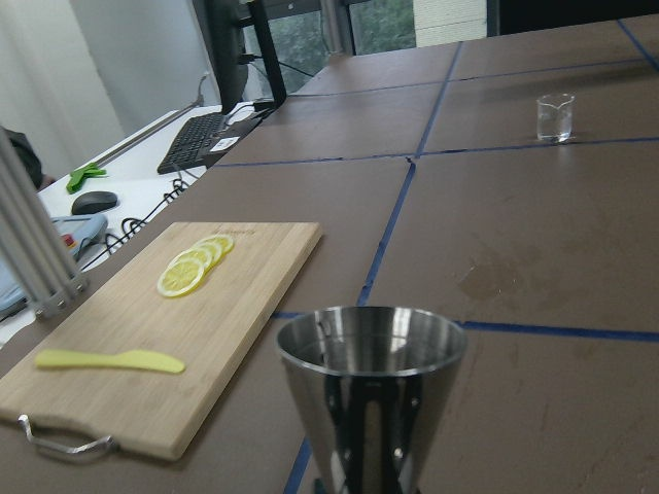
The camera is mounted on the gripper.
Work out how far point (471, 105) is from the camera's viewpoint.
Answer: 92.9cm
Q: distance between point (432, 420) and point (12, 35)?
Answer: 271.2cm
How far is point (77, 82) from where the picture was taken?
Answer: 228.1cm
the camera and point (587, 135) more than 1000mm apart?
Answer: No
